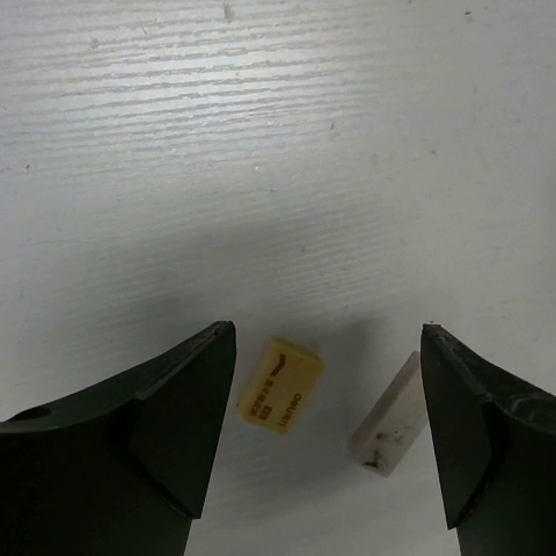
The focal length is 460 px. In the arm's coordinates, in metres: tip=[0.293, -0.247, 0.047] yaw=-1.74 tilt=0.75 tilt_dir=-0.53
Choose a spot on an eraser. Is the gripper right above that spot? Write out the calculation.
Eraser: at (272, 402)
Going straight down, the gripper lands at: (302, 308)
Offset right in the image ~ -0.014 m
Offset up in the image ~ -0.034 m
Image right, in the arm's axes = (cos(yaw), sin(yaw)) = (cos(-1.74), sin(-1.74)) = (-0.168, -0.986)
Image up, in the arm's axes = (-sin(yaw), cos(yaw)) = (0.986, -0.168)
Move = offset right * image right + offset up * image up = -0.014 * (-0.168, -0.986) + (-0.034) * (0.986, -0.168) = (-0.031, 0.020) m
New position = tip + move = (0.293, -0.247) + (-0.031, 0.020) = (0.262, -0.227) m
Distance to move = sqrt((-0.031)**2 + 0.020**2) = 0.037 m
Lined up (within 0.02 m)? 0.037 >= 0.02, so no
